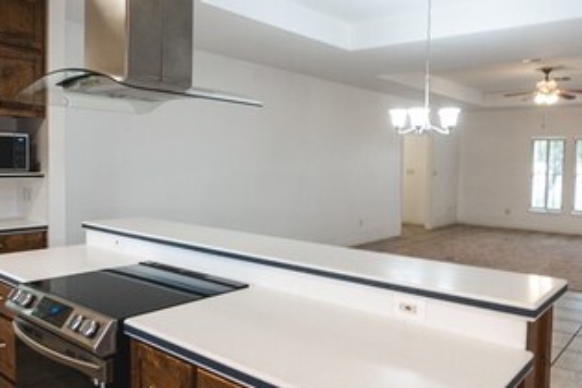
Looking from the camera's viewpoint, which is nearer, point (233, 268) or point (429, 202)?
point (233, 268)

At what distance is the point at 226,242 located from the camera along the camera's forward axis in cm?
250

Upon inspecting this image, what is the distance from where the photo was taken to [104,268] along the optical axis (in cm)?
249

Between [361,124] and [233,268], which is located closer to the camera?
[233,268]

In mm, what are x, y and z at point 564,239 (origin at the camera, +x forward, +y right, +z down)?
(8911, 5012, 822)

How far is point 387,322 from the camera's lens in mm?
1734

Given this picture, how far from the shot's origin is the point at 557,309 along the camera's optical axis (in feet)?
15.5

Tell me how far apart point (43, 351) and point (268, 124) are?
15.4ft

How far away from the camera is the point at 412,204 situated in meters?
10.5

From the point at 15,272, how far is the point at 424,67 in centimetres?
510

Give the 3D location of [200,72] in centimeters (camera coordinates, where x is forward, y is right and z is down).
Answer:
(535, -94, -129)

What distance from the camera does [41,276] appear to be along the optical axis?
2.30 metres

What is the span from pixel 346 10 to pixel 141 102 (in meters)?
3.02

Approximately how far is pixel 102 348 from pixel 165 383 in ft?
0.77

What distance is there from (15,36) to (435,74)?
5.63m

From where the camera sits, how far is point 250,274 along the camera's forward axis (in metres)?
2.23

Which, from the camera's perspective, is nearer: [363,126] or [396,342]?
[396,342]

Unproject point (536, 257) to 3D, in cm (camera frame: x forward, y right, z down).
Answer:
(715, 360, 93)

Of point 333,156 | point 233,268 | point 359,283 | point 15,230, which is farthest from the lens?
point 333,156

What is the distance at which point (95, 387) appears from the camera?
5.51 feet

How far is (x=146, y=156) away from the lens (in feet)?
16.3

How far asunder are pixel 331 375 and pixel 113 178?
390 centimetres

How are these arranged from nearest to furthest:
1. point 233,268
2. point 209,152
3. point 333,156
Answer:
point 233,268 < point 209,152 < point 333,156
